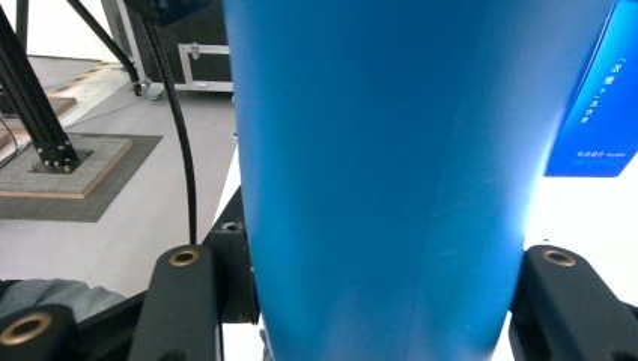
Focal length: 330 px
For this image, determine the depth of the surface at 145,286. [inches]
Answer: Approx. 40in
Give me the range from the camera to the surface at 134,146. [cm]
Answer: Approx. 165cm
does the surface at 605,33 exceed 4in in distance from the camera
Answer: Yes
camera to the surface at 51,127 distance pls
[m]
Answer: Approx. 1.28m
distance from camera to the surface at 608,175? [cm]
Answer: Approx. 31cm
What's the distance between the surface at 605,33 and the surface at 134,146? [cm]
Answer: Approx. 182cm
